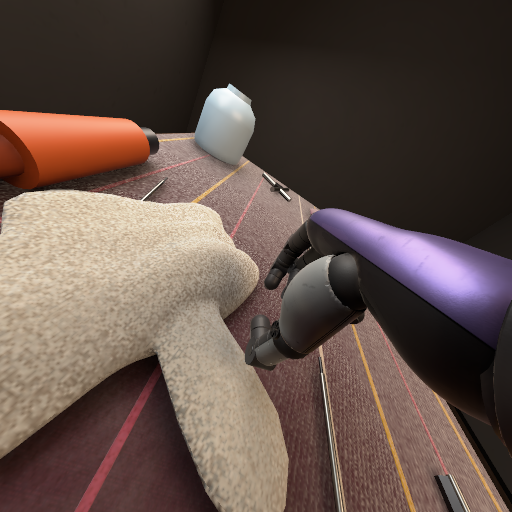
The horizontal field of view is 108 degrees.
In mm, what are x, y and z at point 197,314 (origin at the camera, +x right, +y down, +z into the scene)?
(-81, 81, 256)

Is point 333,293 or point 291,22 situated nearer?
point 333,293

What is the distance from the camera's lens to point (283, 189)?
1.104 meters

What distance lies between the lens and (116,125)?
15.42 inches

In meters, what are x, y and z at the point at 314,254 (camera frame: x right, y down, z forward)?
(0.078, -0.002, 0.244)

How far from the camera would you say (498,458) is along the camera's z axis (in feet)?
5.049

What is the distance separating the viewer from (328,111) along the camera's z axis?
6.590 feet

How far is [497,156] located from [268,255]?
3.177m

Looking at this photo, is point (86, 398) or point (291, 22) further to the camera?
point (291, 22)

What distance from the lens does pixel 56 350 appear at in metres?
0.163

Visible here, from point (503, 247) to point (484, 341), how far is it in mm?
3572

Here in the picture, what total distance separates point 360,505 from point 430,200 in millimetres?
3140

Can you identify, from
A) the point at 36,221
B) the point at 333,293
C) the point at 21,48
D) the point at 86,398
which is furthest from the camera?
the point at 21,48

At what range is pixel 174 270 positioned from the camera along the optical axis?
0.264 metres

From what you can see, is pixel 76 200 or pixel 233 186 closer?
pixel 76 200

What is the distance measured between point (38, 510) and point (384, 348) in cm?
66.4

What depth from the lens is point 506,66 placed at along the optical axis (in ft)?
5.427

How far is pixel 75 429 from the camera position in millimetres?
166

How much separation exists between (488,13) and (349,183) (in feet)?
5.052

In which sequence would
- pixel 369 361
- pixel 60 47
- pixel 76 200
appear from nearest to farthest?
pixel 76 200 → pixel 369 361 → pixel 60 47

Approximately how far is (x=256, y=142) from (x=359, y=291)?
102.00 inches

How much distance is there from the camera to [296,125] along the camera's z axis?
2.119 m

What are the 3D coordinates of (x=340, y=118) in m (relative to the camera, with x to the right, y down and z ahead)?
(0.932, -1.517, 2.027)
